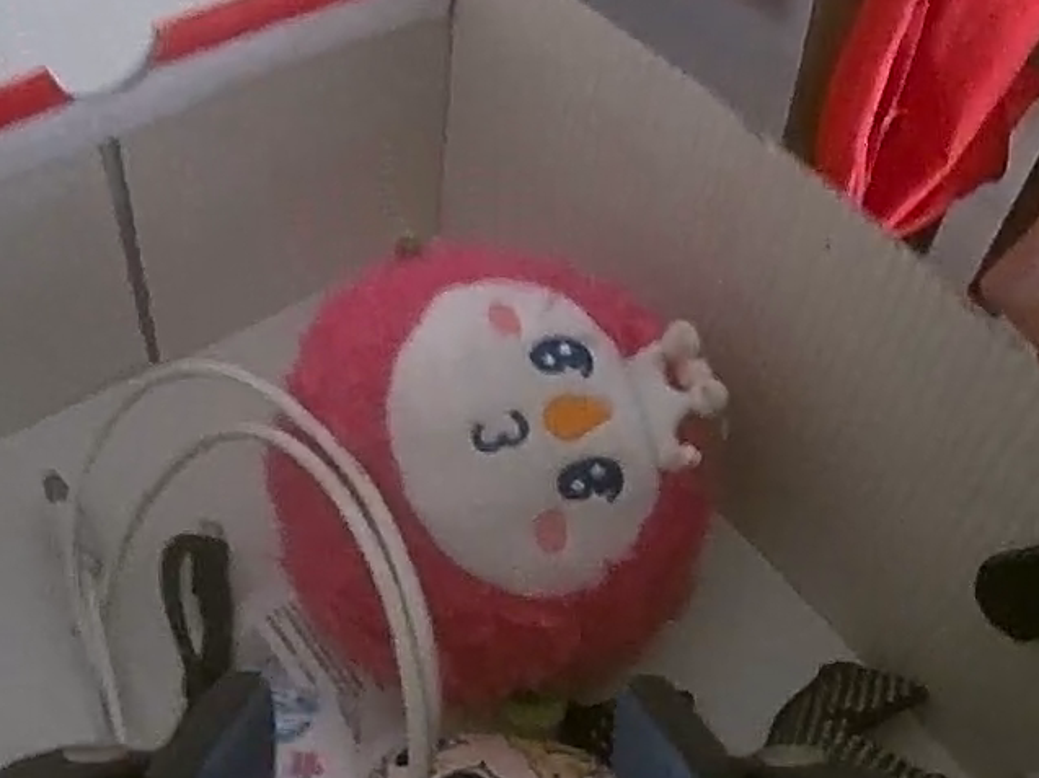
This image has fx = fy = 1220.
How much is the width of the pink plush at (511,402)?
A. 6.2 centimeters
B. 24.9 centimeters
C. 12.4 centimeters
A
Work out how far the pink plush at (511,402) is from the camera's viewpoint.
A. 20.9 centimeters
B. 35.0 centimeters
A
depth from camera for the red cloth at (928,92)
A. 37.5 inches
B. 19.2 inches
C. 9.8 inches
B
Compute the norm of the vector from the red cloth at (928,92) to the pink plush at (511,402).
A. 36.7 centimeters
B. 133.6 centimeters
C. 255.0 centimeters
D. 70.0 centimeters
A
